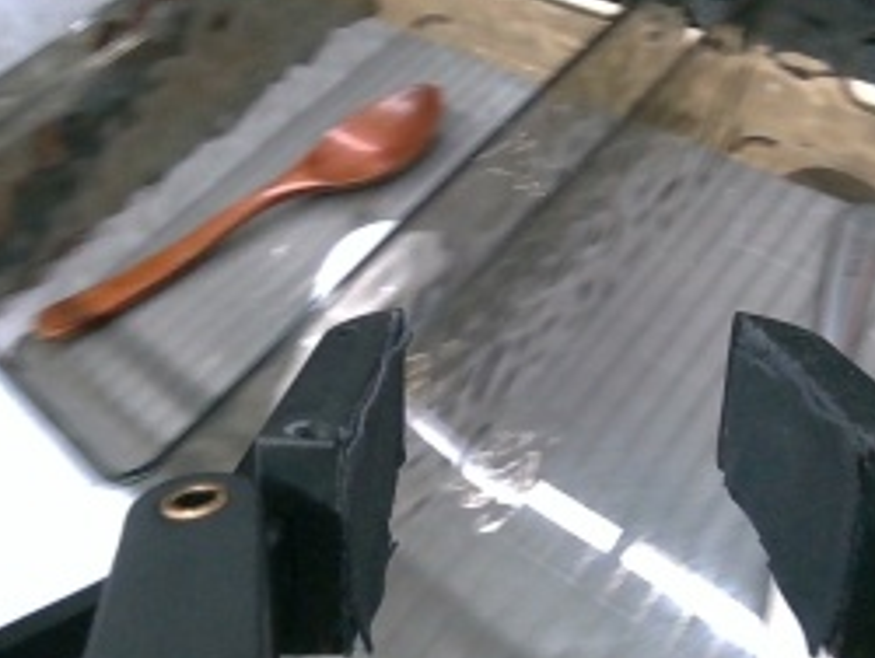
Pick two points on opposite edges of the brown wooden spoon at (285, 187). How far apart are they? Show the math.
Real size ≈ 17.9 cm
Endpoints: (39, 312), (442, 109)
Size in the image = √((442 − 39)² + (312 − 109)²) = 451 px
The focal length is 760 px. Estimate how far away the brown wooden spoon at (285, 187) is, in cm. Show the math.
Distance from the camera = focal length × real size ÷ size in the image = 760 × 17.9 ÷ 451 = 30.2 cm
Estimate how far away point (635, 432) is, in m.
0.24
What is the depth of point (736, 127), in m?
0.31
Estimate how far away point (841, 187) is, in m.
0.29
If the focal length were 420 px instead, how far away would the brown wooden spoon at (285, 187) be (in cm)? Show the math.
Distance from the camera = focal length × real size ÷ size in the image = 420 × 17.9 ÷ 451 = 16.7 cm
